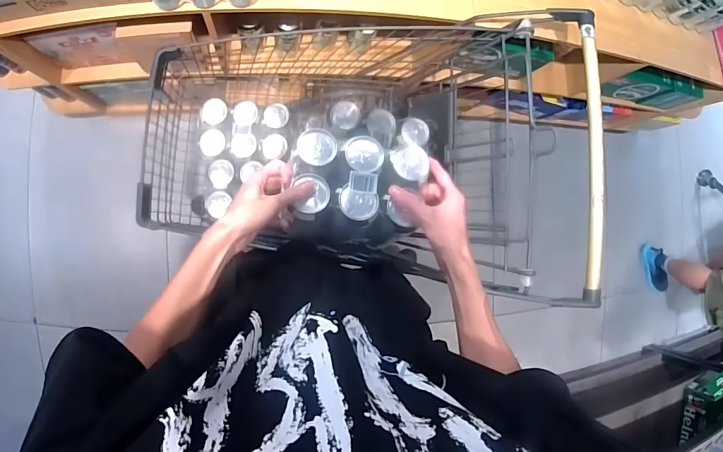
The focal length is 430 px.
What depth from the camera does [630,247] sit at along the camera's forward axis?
174.1 centimetres

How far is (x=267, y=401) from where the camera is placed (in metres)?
0.30

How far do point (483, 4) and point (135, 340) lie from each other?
0.81m

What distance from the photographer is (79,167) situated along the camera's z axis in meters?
1.22

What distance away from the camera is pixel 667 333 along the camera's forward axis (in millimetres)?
1696

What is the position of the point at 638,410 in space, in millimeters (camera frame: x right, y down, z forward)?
(964, 670, 1196)

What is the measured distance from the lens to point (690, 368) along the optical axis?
4.508ft

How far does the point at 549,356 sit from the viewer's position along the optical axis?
1.57m

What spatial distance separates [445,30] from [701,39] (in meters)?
0.82

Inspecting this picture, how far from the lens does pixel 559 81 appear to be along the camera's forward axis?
1126mm

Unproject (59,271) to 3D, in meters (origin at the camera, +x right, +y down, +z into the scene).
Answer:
(-1.058, 0.179, 1.246)

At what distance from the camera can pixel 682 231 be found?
5.407 feet

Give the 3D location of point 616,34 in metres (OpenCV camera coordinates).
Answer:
(0.587, -0.431, 0.799)

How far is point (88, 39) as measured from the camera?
750mm
